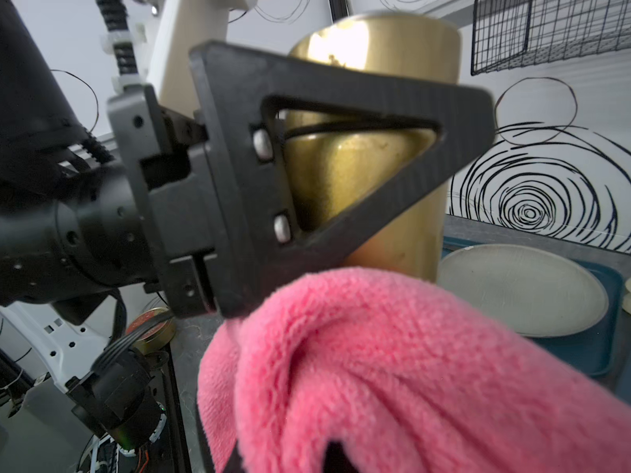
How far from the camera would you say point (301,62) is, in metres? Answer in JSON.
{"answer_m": 0.066}
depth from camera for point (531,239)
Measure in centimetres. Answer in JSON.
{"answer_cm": 56.5}
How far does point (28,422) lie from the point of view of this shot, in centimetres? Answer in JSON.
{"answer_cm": 43.4}
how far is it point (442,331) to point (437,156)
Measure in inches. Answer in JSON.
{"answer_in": 1.7}
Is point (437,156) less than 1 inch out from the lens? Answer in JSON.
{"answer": false}
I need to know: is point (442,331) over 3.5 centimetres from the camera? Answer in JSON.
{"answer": true}
